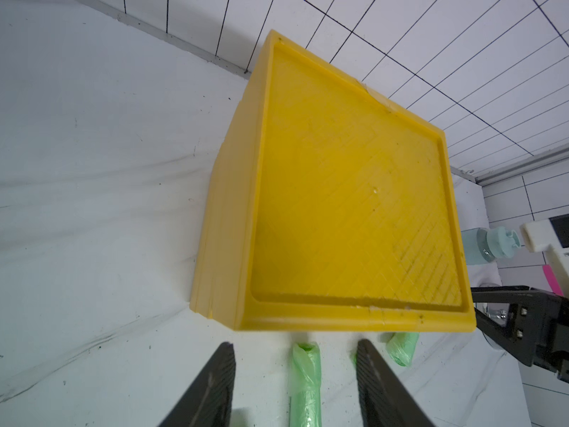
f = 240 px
How much further from the camera does point (217, 326) appear to be than point (255, 147), in cm?
Close to 16.4 cm.
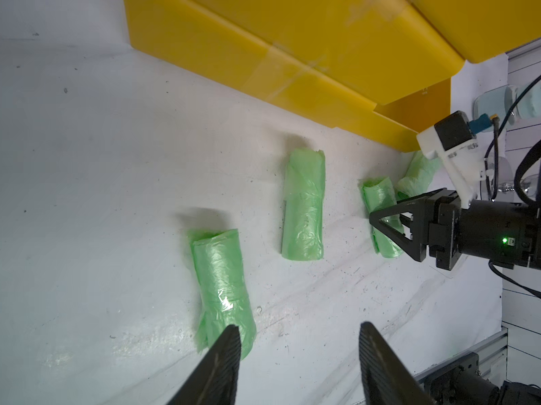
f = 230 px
How much further from the camera does point (346, 283) appear to be than point (394, 85), in cm?
Close to 12.3 cm.
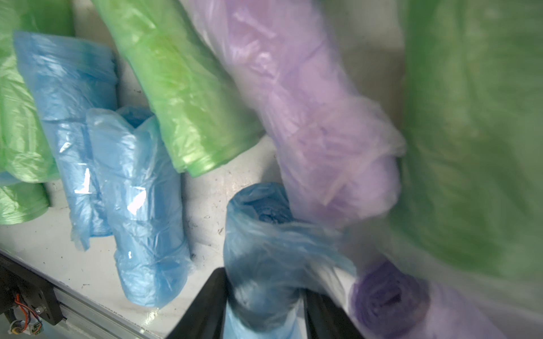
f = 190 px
How much further from the camera does point (78, 26) appear to be than point (104, 132), in cm?
Close to 2.9 cm.
